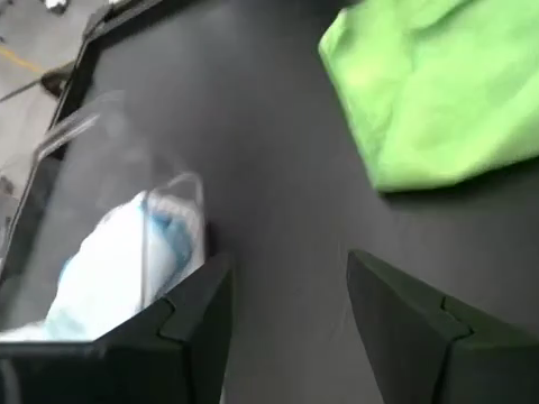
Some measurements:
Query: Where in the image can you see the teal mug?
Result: No teal mug in view, so I can't say.
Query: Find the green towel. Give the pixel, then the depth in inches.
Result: 459,91, 9 in
